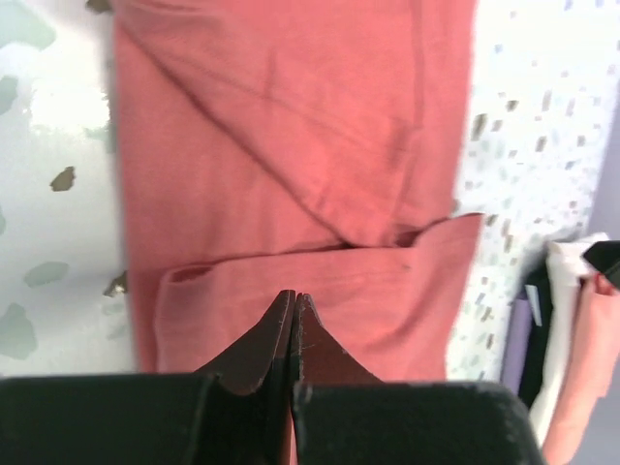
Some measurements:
closer one? point column 109, row 262 / point column 475, row 181 point column 109, row 262
Report the depth value at point column 474, row 110. about 0.303 metres
Estimate the camera's range to point column 524, row 55. about 0.336 metres
Which one is more in the foreground, point column 184, row 200 or point column 594, row 445? point column 184, row 200
How far into the scene is point column 217, row 28, counting from the camera? about 0.138 metres
Taking depth into account, what's the distance between point column 474, row 110 and point column 594, row 445? about 0.723 metres
how far away is point column 109, row 262 from point column 184, row 200 about 0.039 metres
